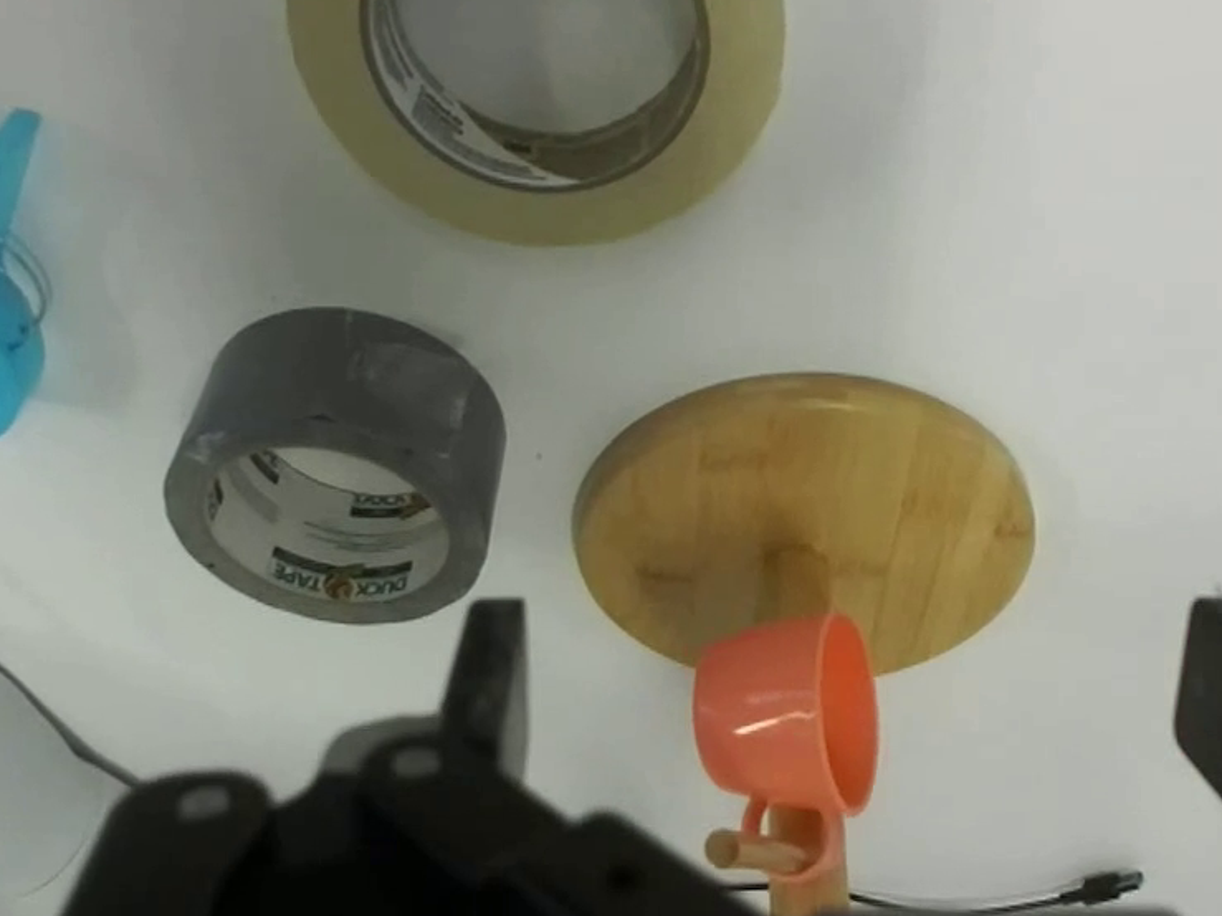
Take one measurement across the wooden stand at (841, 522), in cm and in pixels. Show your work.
Real size ≈ 15.2 cm
Edges: (576, 513), (1032, 529)
Size in pixels = √((1032 - 576)² + (529 - 513)²) = 456 px
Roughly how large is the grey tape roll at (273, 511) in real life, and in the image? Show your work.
Real size ≈ 9.4 cm
Edges: (189, 424), (494, 507)
Size in pixels = √((494 - 189)² + (507 - 424)²) = 316 px
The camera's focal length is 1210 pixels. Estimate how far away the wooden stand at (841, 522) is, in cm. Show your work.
Depth = focal length · real size / size in pixels = 1210 · 15.2 / 456 = 40.3 cm
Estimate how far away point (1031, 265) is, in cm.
35.1
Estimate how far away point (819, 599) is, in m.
0.413
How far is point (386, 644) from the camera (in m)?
0.512
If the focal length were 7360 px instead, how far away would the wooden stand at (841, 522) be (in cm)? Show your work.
Depth = focal length · real size / size in pixels = 7360 · 15.2 / 456 = 245.3 cm
